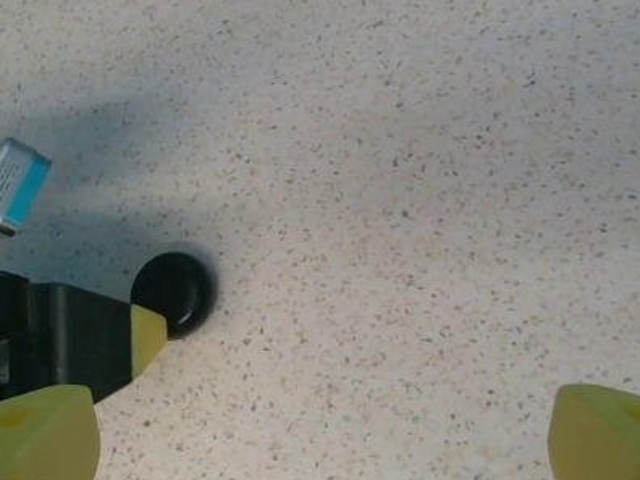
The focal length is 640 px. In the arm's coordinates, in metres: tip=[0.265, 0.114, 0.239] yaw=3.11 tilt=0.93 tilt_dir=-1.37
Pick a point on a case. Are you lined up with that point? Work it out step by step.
Case: at (176, 288)
Spot straight below the gripper: (466, 458)
Offset right in the picture ~ -0.145 m
Offset up in the picture ~ 0.087 m
Picture right, in the arm's axes = (cos(yaw), sin(yaw)) = (cos(3.11), sin(3.11)) = (-1.000, 0.032)
Picture up, in the arm's axes = (-sin(yaw), cos(yaw)) = (-0.032, -1.000)
Move = offset right * picture right + offset up * picture up = -0.145 * (-1.000, 0.032) + 0.087 * (-0.032, -1.000) = (0.142, -0.092) m
New position = tip + move = (0.265, 0.114) + (0.142, -0.092) = (0.407, 0.022) m
Length of the move = sqrt(0.142**2 + (-0.092)**2) = 0.169 m
Lined up (within 0.02 m)? 0.169 >= 0.02, so no
